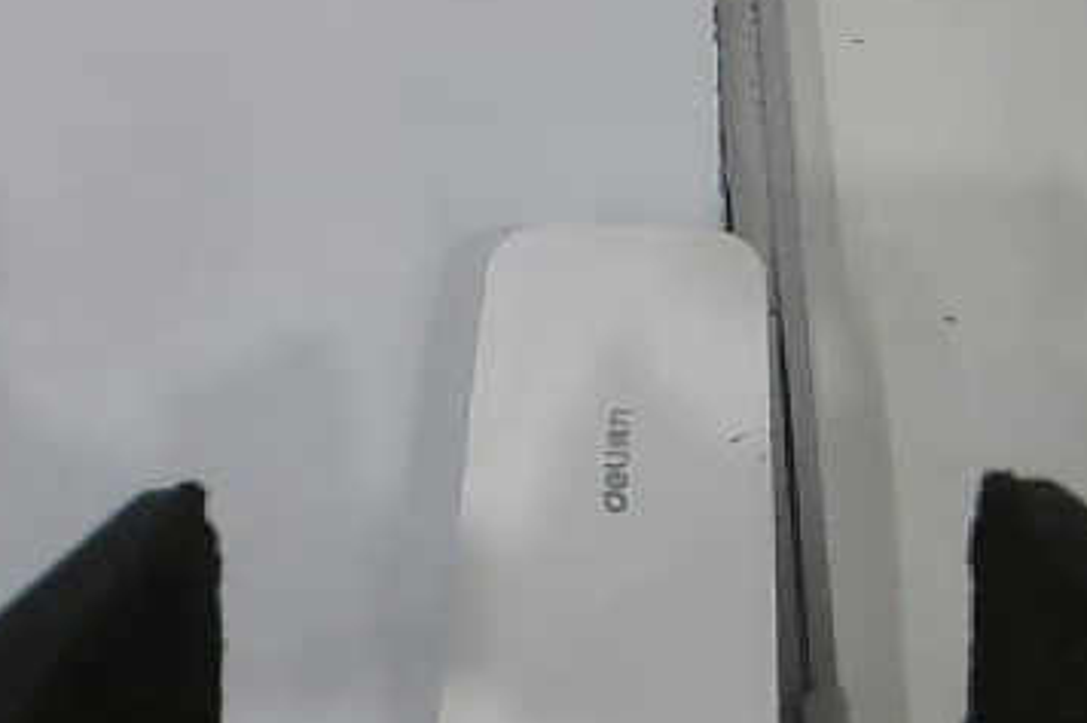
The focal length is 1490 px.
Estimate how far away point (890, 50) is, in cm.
40.7
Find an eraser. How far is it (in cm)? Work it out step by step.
Position in the image: (612, 535)
Endpoints: (459, 535), (777, 535)
Size in the image = 777 − 459 = 318 px
Actual size ≈ 6.0 cm
Depth = focal length × actual size / size in the image = 1490 × 6.0 / 318 = 28.1 cm
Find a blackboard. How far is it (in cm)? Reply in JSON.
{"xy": [74, 199], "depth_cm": 36.7}
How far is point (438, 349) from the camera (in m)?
0.34
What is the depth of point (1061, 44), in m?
0.41
